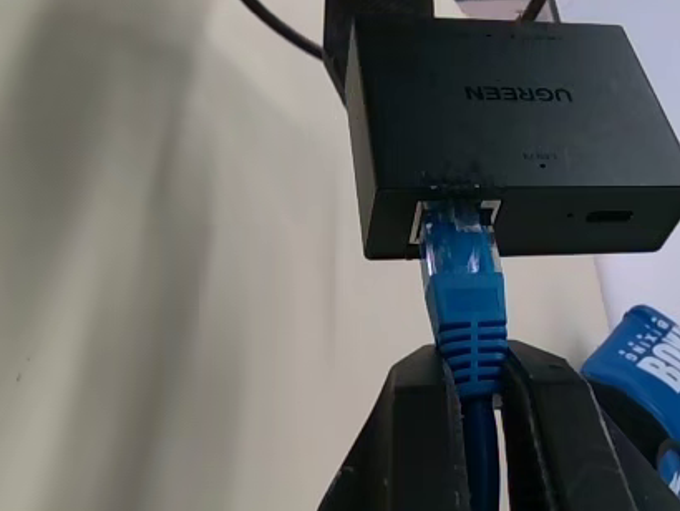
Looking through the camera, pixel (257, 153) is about 11.8 in away.
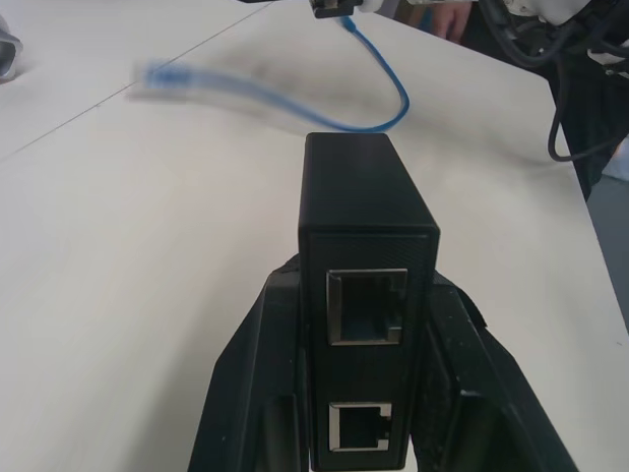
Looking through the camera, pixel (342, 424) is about 2.9 in away.
